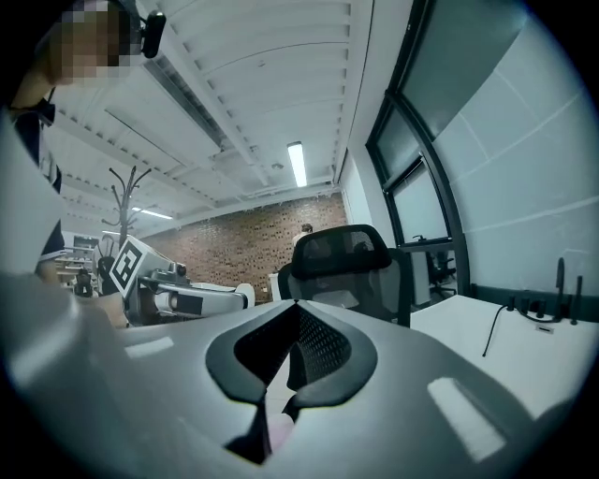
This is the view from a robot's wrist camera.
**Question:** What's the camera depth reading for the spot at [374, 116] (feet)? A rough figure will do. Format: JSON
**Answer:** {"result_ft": 5}

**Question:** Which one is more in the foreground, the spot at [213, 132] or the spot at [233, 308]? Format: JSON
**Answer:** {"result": "spot at [233, 308]"}

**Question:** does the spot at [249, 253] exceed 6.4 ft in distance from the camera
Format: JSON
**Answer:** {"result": true}

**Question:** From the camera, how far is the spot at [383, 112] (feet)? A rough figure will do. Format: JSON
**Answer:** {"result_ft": 4}

